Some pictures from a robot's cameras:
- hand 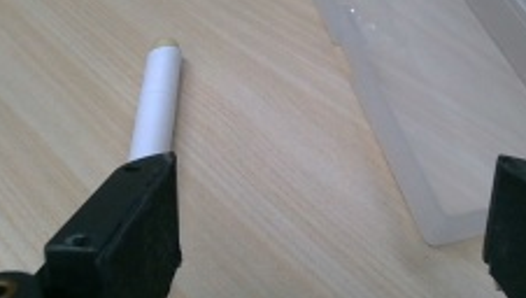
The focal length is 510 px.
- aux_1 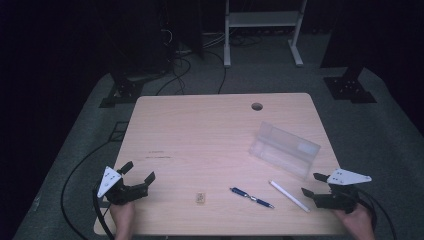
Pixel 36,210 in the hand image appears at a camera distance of 162 mm.
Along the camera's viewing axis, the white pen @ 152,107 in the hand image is 174 mm out.
